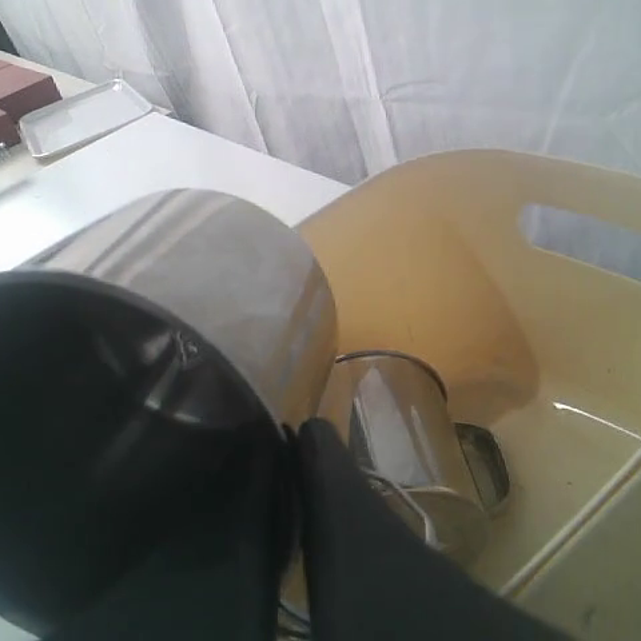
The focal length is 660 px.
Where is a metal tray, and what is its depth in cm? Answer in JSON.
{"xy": [92, 119], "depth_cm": 102.9}
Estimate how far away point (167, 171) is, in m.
0.746
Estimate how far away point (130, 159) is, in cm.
80.3
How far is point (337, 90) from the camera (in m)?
0.654
